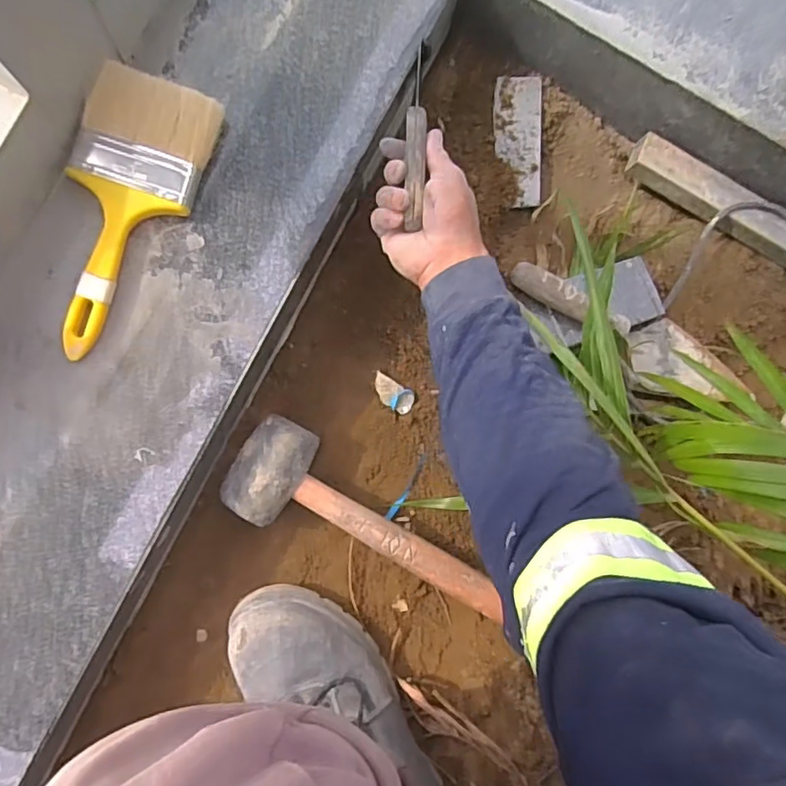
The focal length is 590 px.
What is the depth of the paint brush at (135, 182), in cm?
46.5
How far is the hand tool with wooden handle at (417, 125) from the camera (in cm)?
49.8
